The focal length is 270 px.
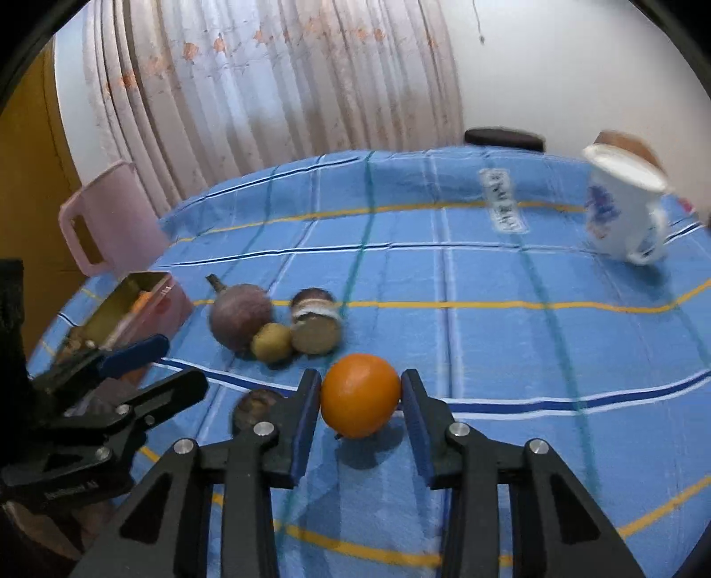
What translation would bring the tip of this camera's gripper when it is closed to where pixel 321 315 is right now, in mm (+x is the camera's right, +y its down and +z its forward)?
(-23, -31, 32)

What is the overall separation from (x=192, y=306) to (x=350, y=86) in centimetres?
145.9

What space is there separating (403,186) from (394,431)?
272 mm

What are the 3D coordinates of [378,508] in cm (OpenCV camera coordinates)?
(0.9, 9.3, 10.0)

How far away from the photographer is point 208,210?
407 mm

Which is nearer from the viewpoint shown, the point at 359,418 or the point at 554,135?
the point at 359,418

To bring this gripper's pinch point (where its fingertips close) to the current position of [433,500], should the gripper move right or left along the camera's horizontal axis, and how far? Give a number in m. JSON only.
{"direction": "right", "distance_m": 0.033}

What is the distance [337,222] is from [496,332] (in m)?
0.23

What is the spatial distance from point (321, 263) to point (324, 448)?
0.17m

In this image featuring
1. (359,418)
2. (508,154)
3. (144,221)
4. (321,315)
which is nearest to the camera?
(359,418)

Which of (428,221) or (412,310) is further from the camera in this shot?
(428,221)

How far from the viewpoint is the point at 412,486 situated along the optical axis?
0.346ft

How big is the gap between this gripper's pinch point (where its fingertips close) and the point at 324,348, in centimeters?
5.1

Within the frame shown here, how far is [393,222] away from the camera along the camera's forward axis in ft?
0.94

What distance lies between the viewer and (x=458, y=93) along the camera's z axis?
1650 millimetres

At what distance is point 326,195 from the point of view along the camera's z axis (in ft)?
1.10

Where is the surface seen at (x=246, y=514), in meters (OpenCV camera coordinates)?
(-0.026, 0.048, 0.045)

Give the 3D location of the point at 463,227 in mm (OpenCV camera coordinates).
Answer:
(107, -81, 257)

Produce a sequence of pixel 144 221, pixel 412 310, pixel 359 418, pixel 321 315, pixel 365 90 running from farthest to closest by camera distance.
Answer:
pixel 365 90 > pixel 144 221 > pixel 412 310 > pixel 321 315 > pixel 359 418

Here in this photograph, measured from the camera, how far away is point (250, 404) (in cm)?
13.3

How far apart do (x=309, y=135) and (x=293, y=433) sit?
1.41 m

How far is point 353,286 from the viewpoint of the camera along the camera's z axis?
0.22 metres

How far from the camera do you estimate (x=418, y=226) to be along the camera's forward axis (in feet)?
0.90

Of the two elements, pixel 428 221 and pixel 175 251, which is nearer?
pixel 428 221

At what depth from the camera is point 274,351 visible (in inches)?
6.63

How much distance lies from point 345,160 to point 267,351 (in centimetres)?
28.3

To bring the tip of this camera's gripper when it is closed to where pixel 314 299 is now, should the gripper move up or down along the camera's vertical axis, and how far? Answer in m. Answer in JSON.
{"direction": "up", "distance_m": 0.041}
